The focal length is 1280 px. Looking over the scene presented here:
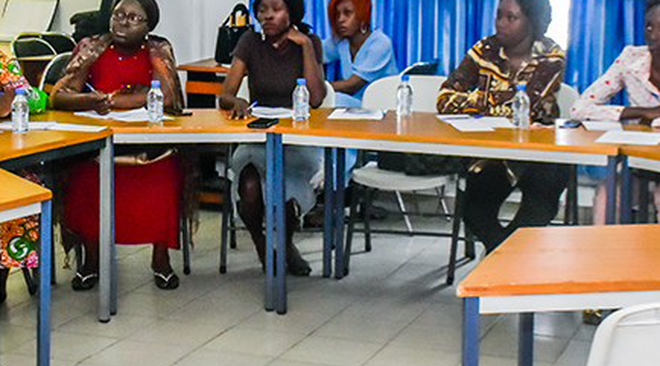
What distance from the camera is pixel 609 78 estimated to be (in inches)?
220

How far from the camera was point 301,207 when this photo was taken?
225 inches

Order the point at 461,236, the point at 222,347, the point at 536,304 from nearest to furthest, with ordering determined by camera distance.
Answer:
the point at 536,304 < the point at 222,347 < the point at 461,236

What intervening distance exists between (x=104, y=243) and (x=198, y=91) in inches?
83.3

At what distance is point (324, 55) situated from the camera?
6697mm

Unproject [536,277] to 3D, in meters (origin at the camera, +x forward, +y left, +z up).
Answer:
(2.83, -0.46, -0.21)

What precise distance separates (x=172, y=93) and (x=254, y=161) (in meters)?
0.48

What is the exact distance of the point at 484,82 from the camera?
575 cm

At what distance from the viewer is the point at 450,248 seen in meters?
6.06

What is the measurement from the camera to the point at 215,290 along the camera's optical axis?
222 inches

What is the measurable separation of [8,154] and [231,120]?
1143 millimetres

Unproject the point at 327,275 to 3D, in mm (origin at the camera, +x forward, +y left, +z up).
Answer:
(5891, 10, -428)

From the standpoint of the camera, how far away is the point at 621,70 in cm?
557

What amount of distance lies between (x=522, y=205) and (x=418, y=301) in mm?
609

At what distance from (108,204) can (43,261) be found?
1262 mm

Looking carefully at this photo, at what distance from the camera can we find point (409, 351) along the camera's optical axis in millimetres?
4797

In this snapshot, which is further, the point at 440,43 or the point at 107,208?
the point at 440,43

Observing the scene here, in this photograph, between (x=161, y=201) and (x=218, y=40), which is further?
(x=218, y=40)

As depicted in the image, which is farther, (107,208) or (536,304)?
(107,208)

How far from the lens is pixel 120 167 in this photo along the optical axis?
18.1 ft

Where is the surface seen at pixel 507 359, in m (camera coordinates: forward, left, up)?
(4.70, -0.65, -0.65)

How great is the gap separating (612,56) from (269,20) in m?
1.96

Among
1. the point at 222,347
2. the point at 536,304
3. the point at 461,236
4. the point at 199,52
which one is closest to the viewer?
the point at 536,304
